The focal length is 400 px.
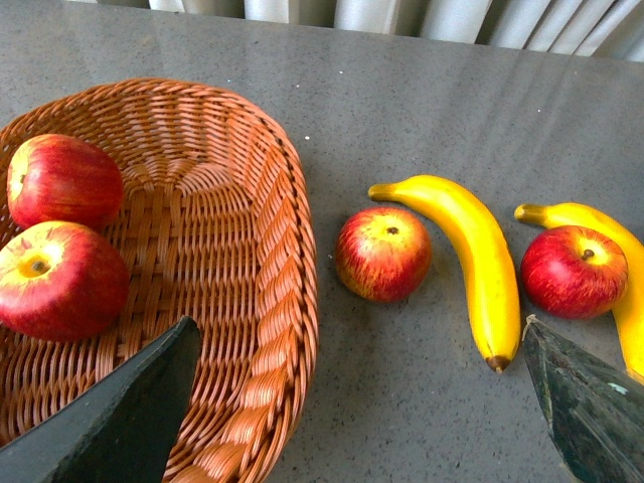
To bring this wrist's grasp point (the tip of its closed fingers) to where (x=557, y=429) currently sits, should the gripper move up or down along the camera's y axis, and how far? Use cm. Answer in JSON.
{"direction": "down", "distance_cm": 1.7}

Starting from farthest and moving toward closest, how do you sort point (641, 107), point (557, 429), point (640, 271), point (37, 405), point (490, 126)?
point (641, 107), point (490, 126), point (640, 271), point (37, 405), point (557, 429)

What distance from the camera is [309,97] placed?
1.526ft

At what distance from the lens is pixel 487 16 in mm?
568

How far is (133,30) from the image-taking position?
20.01 inches

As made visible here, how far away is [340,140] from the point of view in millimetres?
428

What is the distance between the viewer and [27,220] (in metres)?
0.256

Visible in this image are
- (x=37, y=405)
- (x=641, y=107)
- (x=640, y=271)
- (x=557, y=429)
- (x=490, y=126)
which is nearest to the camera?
(x=557, y=429)

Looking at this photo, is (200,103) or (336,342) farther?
(200,103)

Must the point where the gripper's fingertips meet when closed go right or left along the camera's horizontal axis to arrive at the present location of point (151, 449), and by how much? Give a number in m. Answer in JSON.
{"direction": "left", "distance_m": 0.042}

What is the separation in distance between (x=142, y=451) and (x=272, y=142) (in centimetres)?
25.9

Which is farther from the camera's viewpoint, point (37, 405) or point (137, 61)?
point (137, 61)

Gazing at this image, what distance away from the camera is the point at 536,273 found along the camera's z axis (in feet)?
0.986

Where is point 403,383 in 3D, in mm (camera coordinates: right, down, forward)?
(57, 96, 282)

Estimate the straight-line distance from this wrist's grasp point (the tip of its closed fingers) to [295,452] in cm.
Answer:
18.5

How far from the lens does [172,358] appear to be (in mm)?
83

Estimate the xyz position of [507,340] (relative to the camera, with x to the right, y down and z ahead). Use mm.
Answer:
(129, 65, 278)

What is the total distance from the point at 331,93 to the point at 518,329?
0.333 meters

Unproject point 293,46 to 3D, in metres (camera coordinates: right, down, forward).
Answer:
(-0.037, -0.263, 0.524)

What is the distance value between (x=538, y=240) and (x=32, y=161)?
1.178 ft

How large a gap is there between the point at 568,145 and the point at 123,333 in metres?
0.496

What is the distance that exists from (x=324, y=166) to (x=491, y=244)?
0.176 metres

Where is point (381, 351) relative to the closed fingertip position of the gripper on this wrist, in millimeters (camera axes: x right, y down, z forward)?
(36, 55, 193)

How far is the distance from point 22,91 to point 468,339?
0.505 meters

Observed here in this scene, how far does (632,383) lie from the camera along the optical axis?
7.3 cm

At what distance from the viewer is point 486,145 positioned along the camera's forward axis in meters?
0.449

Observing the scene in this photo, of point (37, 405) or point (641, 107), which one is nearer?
point (37, 405)
